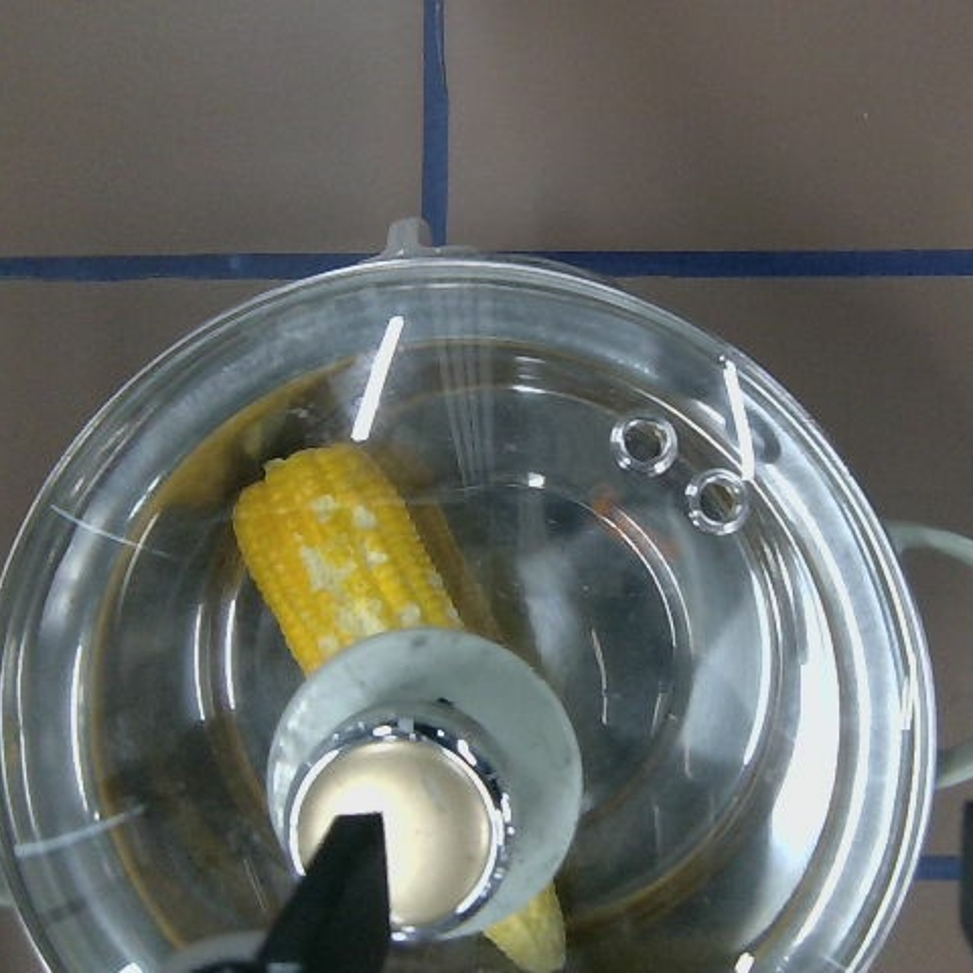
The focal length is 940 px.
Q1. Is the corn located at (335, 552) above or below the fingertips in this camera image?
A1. above

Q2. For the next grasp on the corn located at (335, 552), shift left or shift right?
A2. left

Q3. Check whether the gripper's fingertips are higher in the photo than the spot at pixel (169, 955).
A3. yes

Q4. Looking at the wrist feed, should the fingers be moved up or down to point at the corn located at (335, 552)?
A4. up

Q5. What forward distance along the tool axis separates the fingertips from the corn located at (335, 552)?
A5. 12.4 cm

